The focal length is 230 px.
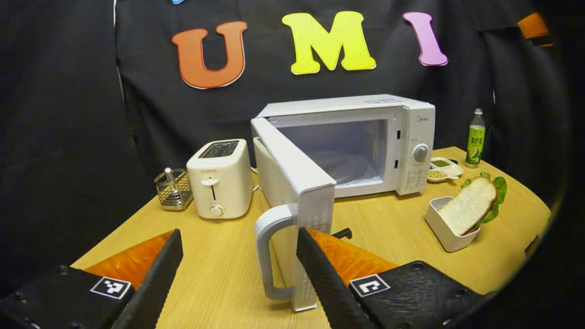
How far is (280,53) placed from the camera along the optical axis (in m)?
0.72

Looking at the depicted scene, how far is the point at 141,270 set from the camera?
0.08 m

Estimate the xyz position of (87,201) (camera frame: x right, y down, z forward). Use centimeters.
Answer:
(-67.9, 17.7, 52.3)

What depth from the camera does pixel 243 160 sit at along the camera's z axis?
18.99 inches

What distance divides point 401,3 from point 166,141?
3.974 feet

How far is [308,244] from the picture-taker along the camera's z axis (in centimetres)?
13.4

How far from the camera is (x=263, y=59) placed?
2.367 ft

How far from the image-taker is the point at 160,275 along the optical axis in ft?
0.29

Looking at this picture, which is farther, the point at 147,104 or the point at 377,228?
the point at 147,104

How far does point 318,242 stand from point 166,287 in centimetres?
9.3

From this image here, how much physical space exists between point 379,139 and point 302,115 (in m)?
0.21

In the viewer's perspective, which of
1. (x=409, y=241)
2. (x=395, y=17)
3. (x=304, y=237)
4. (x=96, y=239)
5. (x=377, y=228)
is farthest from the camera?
(x=395, y=17)

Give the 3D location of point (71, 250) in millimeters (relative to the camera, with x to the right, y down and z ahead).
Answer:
(-705, 385, 430)

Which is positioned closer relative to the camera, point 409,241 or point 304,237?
point 304,237

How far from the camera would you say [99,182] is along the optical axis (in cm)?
57.6

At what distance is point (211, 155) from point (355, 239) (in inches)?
14.02

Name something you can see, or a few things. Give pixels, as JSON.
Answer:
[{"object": "white microwave oven", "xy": [352, 144]}, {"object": "door handle", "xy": [271, 253]}]

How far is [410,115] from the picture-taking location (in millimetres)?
401
